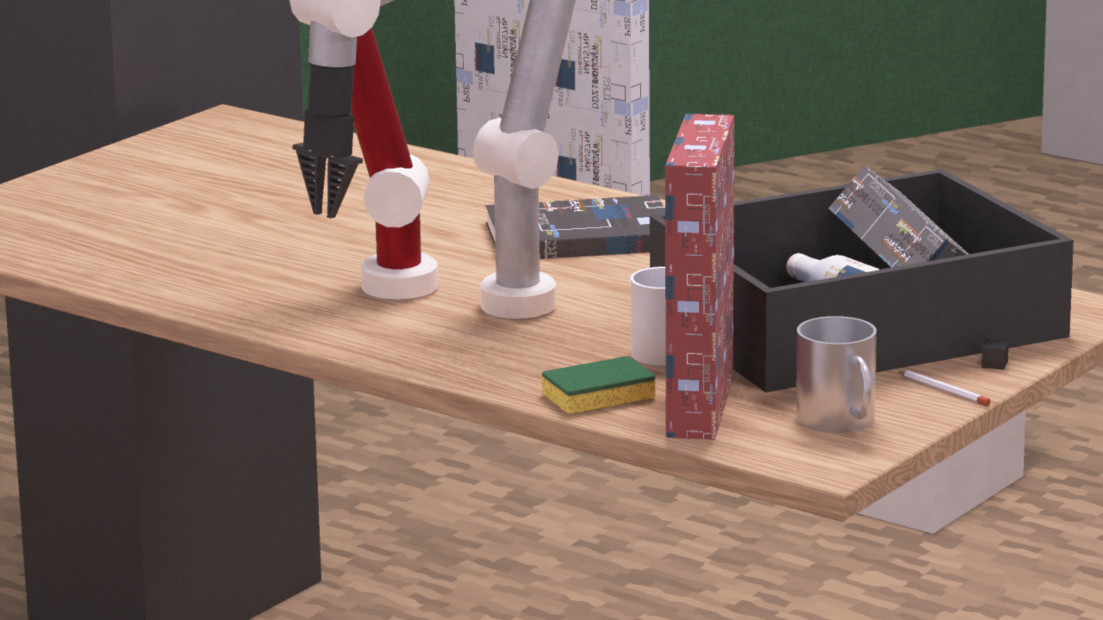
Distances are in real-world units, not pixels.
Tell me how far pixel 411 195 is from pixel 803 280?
48.0 cm

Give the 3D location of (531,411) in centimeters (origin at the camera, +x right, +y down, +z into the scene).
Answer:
(-2.3, 11.3, 395.0)

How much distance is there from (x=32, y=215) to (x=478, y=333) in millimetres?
749

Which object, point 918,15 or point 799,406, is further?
point 918,15

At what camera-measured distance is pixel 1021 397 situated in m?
3.995

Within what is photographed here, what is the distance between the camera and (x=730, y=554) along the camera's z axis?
5.659 metres

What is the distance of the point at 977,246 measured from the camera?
428.9 cm

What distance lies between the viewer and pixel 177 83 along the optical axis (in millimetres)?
5076

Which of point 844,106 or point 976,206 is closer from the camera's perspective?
point 976,206

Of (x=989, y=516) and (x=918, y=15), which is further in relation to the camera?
(x=918, y=15)

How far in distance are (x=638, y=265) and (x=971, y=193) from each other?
0.425 metres

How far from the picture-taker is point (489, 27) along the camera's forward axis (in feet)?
20.968

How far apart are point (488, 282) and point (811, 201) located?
40.3 centimetres

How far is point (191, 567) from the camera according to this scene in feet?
17.437

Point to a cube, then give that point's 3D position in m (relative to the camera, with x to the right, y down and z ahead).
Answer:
(994, 354), at (0.506, 0.051, 4.044)

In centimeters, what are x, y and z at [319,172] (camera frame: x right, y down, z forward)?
(-26.2, -15.5, 400.5)

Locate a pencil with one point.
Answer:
(946, 387)

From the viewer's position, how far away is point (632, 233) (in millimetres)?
4443

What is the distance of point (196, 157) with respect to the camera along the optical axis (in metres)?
4.846
